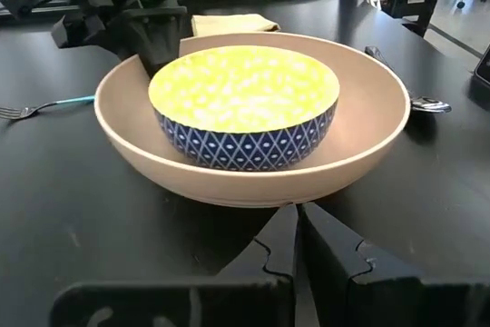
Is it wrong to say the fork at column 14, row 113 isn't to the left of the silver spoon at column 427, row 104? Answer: yes
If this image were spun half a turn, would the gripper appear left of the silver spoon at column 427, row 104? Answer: no
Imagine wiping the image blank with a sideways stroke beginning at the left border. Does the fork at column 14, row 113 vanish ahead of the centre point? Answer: yes
